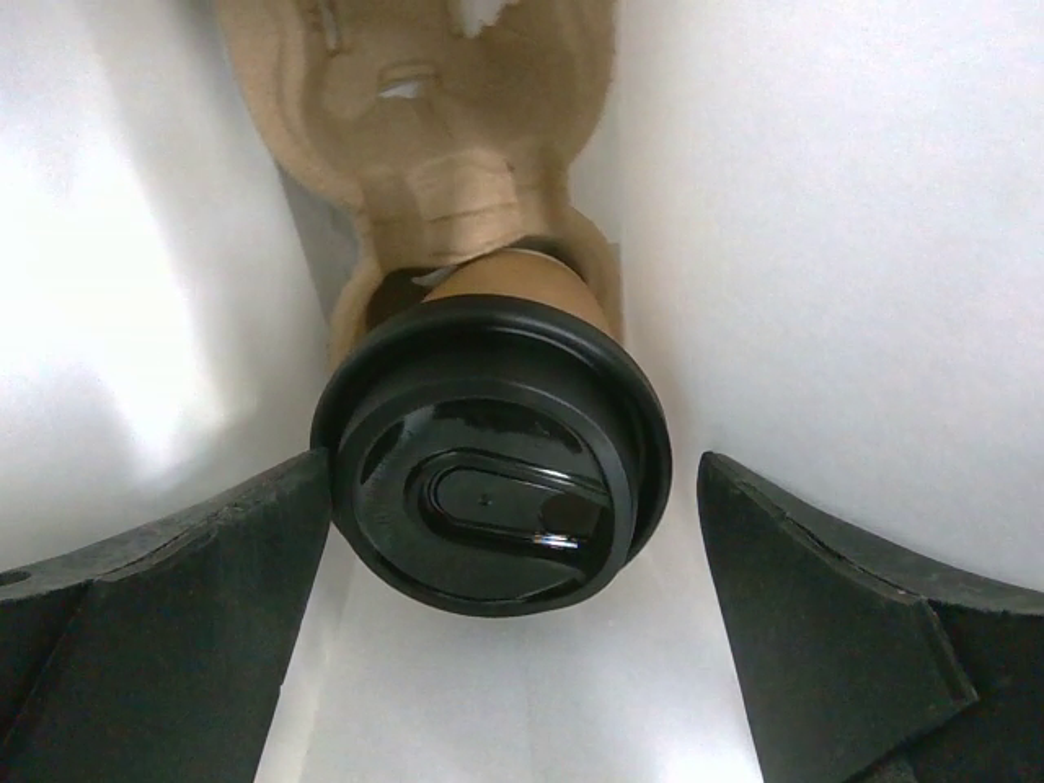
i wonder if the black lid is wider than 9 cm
no
